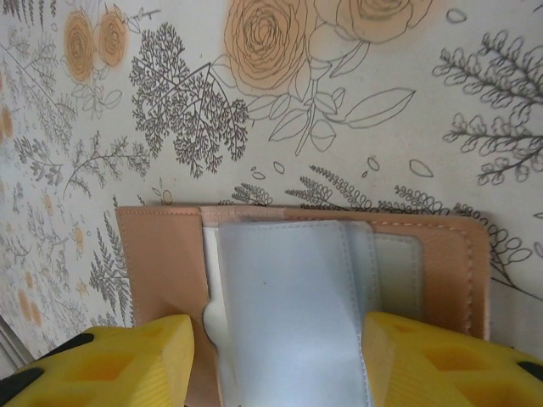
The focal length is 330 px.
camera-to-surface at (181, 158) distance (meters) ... 0.152
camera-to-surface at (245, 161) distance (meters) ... 0.127
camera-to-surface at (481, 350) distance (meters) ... 0.067
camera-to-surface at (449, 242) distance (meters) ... 0.083
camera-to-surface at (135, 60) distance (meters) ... 0.163
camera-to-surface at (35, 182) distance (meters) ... 0.289
